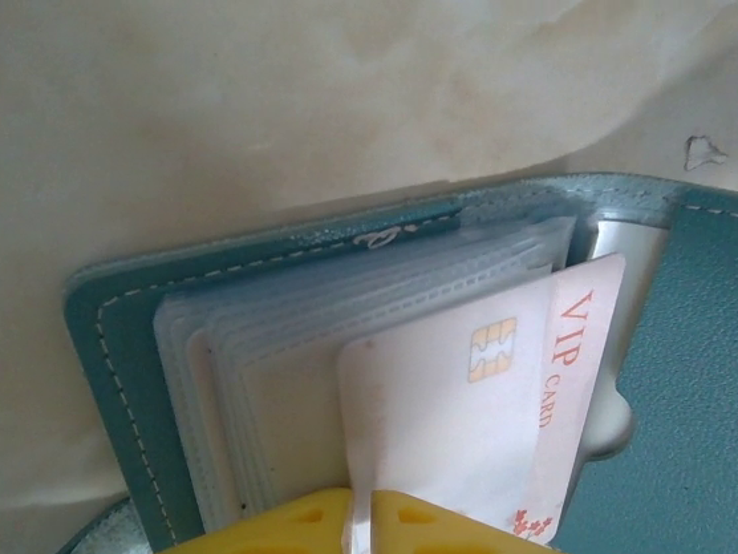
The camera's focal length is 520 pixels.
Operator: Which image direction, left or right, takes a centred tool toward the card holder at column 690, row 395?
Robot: Right.
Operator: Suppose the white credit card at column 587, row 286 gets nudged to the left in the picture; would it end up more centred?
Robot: Yes.
